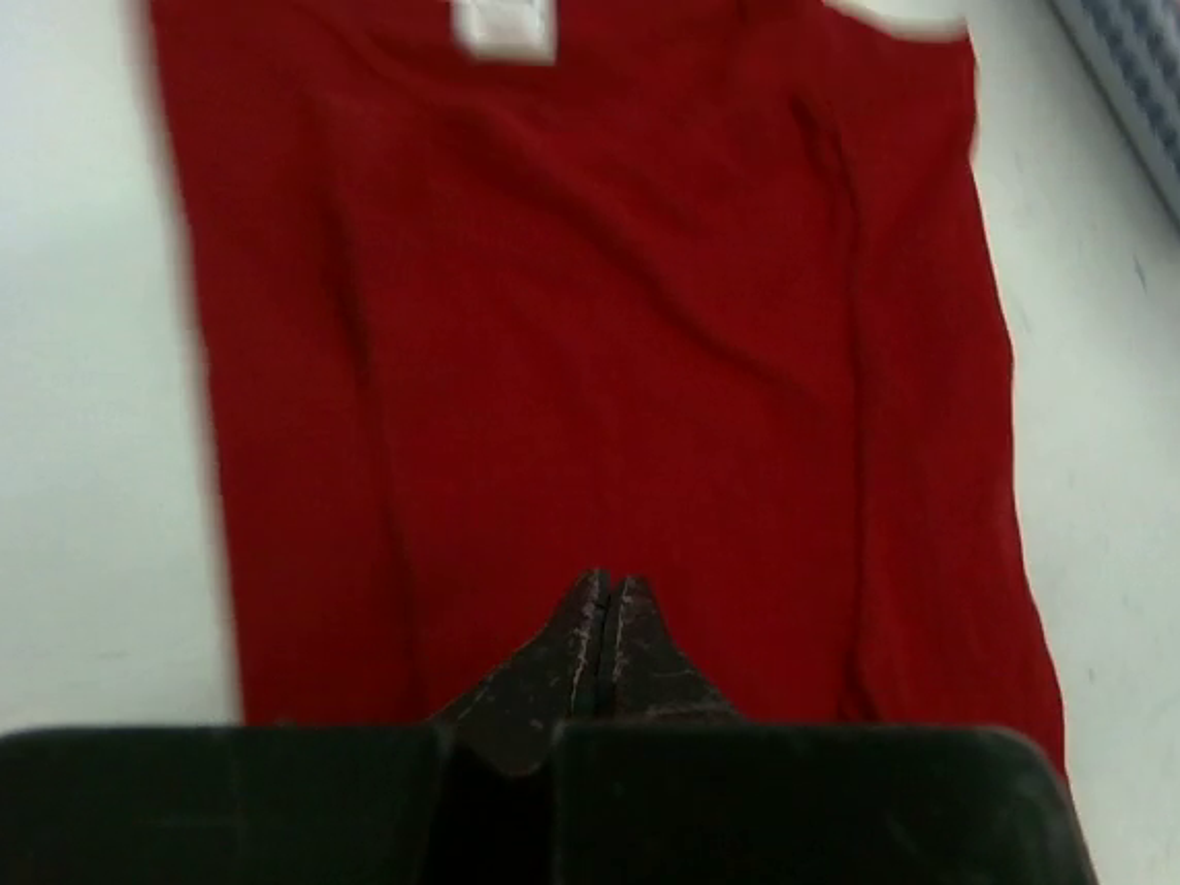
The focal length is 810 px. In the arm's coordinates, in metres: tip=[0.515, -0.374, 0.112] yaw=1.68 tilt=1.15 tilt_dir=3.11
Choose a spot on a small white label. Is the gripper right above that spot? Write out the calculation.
Small white label: pixel (502, 31)
Spot straight below the gripper: (546, 628)
Error right in the picture ≈ -0.022 m
Error up in the picture ≈ 0.178 m
Picture right, in the arm's axes = (cos(yaw), sin(yaw)) = (cos(1.68), sin(1.68)) = (-0.109, 0.994)
Picture up, in the arm's axes = (-sin(yaw), cos(yaw)) = (-0.994, -0.109)
Move = error right × picture right + error up × picture up = -0.022 × (-0.109, 0.994) + 0.178 × (-0.994, -0.109) = (-0.175, -0.041) m
New position = tip + move = (0.515, -0.374) + (-0.175, -0.041) = (0.340, -0.415) m
Distance to move = √((-0.175)² + (-0.041)²) = 0.180 m
Lined up (within 0.02 m)? 0.180 ≥ 0.02, so no
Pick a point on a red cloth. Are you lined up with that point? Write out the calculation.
Red cloth: pixel (640, 308)
Spot straight below the gripper: (546, 628)
Error right in the picture ≈ 0.023 m
Error up in the picture ≈ 0.095 m
Picture right, in the arm's axes = (cos(yaw), sin(yaw)) = (cos(1.68), sin(1.68)) = (-0.109, 0.994)
Picture up, in the arm's axes = (-sin(yaw), cos(yaw)) = (-0.994, -0.109)
Move = error right × picture right + error up × picture up = 0.023 × (-0.109, 0.994) + 0.095 × (-0.994, -0.109) = (-0.097, 0.013) m
New position = tip + move = (0.515, -0.374) + (-0.097, 0.013) = (0.418, -0.361) m
Distance to move = √((-0.097)² + 0.013²) = 0.098 m
Lined up (within 0.02 m)? 0.098 ≥ 0.02, so no
